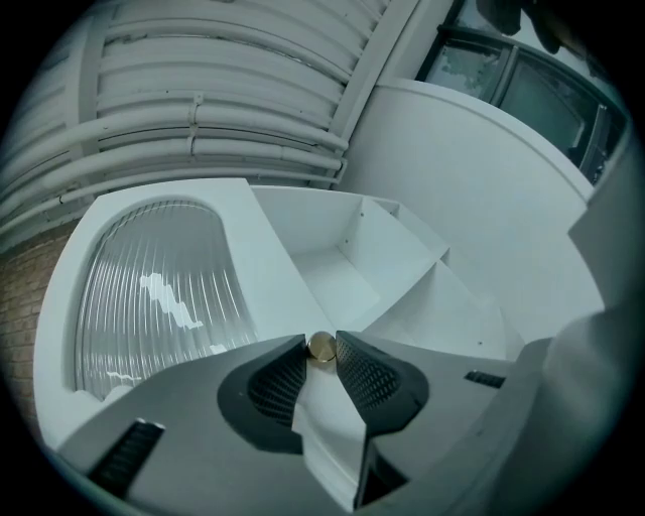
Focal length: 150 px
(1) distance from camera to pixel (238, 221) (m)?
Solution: Pixel (238, 221) sits 0.166 m from the camera.
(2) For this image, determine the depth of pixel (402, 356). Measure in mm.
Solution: The z-distance from the camera to pixel (402, 356) is 64 mm.
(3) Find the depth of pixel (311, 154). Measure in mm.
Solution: Along the camera's viewing axis, pixel (311, 154) is 883 mm out.
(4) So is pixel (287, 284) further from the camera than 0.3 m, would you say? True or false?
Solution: false
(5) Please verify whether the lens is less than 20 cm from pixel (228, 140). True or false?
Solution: false
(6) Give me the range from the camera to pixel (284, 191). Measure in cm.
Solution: Measured from the camera, pixel (284, 191) is 33.5 cm away.
